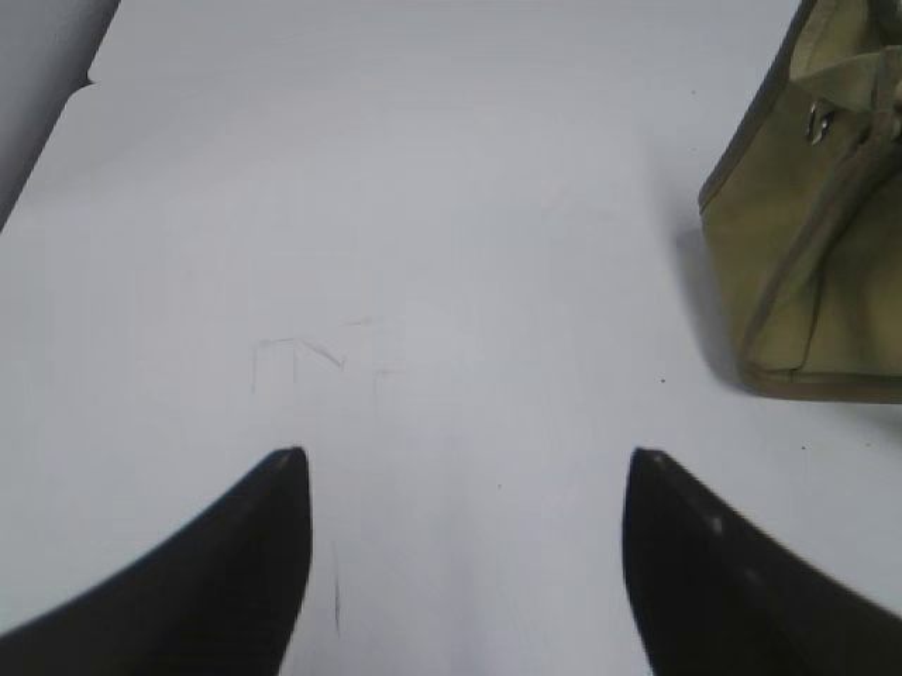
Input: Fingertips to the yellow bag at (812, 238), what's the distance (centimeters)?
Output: 29.0
